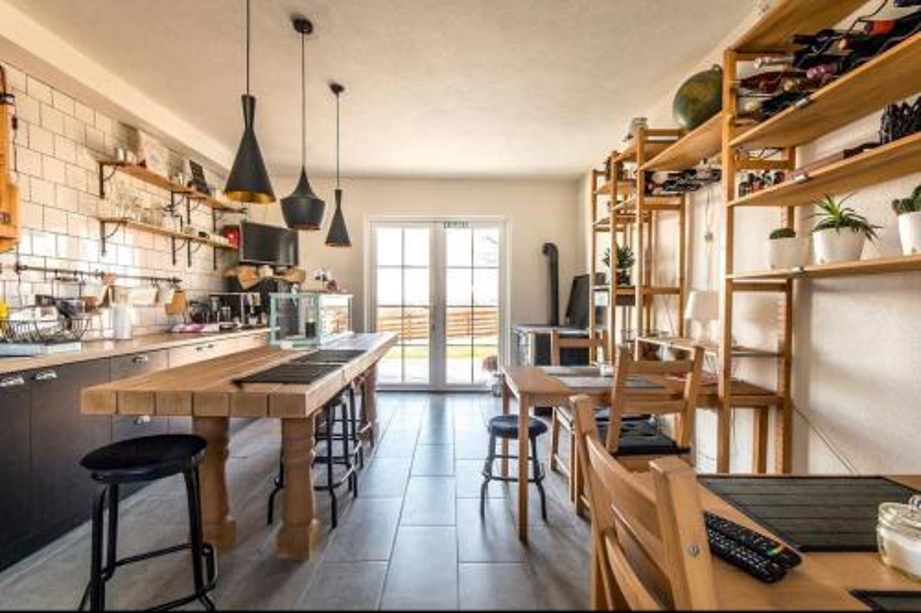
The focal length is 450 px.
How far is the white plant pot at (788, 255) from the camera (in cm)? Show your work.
Edge pixels: (767, 252), (808, 252)
True size across the view ≈ 16.7 cm
Apparent size = 808 - 767 = 41 px
Distance from the camera = focal length · true size / apparent size = 450 · 16.7 / 41 = 183.3 cm
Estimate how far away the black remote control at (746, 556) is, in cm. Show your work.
Edge pixels: (707, 538), (782, 578)
True size across the view ≈ 15.8 cm
Apparent size = √((782 - 707)² + (578 - 538)²) = 85 px
Distance from the camera = focal length · true size / apparent size = 450 · 15.8 / 85 = 83.6 cm
